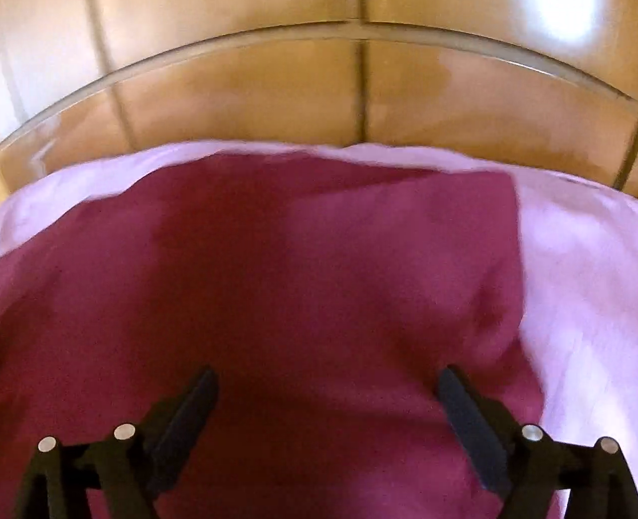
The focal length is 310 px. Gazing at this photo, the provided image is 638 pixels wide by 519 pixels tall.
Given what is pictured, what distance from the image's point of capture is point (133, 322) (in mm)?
161

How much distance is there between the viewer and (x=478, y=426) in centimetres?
7.5

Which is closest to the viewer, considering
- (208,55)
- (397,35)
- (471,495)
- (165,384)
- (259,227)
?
(471,495)

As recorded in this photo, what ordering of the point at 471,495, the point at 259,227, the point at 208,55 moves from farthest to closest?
the point at 208,55 → the point at 259,227 → the point at 471,495

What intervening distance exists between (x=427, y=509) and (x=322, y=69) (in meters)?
0.380

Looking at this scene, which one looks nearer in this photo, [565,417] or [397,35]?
[565,417]

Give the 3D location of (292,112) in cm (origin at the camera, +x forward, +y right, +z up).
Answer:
(34.6, -3.2, 18.0)

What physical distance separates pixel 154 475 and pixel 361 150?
12.20 inches

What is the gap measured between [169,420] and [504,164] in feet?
1.169

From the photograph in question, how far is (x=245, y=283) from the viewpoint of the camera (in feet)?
0.566

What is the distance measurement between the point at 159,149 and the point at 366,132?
0.282 meters

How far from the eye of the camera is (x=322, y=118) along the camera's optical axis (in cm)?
34.4

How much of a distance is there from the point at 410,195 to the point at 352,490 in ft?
0.557

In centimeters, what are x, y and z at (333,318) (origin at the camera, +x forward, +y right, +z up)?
(15.2, 0.7, -2.9)

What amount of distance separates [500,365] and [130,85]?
1.756 ft

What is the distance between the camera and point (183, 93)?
350 millimetres

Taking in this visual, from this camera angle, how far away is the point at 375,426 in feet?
0.377

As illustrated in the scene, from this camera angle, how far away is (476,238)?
168mm

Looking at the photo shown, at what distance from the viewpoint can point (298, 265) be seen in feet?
0.583

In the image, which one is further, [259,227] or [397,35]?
[397,35]

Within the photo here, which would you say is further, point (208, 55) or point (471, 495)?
point (208, 55)

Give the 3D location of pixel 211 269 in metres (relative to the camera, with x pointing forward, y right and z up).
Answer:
(0.183, -0.066, -0.005)

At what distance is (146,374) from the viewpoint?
0.137 m
